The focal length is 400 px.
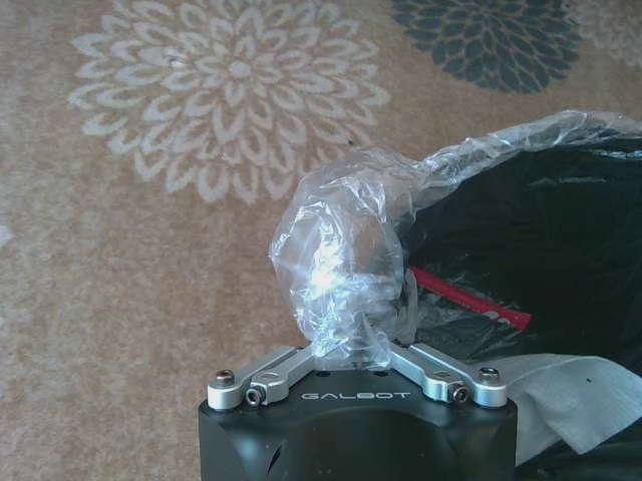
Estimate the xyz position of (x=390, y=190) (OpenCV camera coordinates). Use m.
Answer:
(0.027, -0.021, 0.153)

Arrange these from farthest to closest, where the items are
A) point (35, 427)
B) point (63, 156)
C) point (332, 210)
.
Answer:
point (63, 156)
point (35, 427)
point (332, 210)

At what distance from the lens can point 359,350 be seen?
0.150 meters

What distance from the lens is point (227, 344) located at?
1.457ft

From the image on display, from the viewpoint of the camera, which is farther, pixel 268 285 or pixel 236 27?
pixel 236 27

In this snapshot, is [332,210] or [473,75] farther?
[473,75]

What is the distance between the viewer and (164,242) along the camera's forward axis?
0.473 m

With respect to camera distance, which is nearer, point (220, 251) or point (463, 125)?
point (220, 251)

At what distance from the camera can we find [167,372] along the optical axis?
42.3 cm

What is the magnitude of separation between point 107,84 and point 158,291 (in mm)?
306

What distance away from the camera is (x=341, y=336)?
0.493 ft

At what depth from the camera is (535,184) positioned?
20.4 cm

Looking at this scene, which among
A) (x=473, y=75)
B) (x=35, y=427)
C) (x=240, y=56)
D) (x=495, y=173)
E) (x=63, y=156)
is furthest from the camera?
(x=473, y=75)

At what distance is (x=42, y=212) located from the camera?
1.513 ft

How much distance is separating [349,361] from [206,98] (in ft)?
1.668

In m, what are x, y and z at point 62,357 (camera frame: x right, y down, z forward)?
(-0.272, 0.117, 0.411)

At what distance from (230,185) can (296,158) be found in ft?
0.326

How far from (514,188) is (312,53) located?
0.511 metres

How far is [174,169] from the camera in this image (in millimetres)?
509

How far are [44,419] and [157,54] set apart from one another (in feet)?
1.599

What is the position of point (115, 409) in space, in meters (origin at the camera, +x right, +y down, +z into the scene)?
(-0.212, 0.168, 0.403)

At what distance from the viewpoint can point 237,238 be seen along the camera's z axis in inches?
19.30

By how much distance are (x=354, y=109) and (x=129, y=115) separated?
31.5 cm
